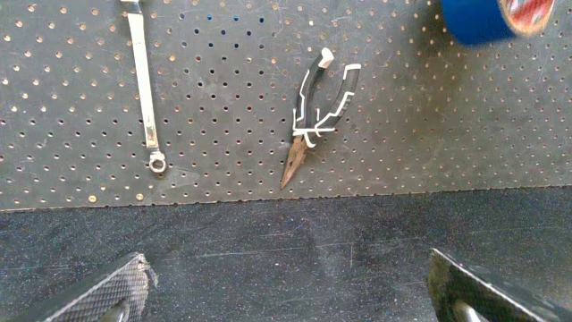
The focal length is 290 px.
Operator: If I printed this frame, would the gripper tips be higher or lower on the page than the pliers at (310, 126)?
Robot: Lower
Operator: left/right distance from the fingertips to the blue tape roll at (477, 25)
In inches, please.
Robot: Right: 7 in
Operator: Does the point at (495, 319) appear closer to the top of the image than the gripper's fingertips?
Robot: No
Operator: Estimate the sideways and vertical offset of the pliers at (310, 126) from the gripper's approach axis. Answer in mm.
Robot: Right: 19 mm; down: 39 mm
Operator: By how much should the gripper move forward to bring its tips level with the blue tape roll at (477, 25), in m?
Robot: 0.24 m
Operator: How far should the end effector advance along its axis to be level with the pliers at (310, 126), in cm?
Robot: 25 cm
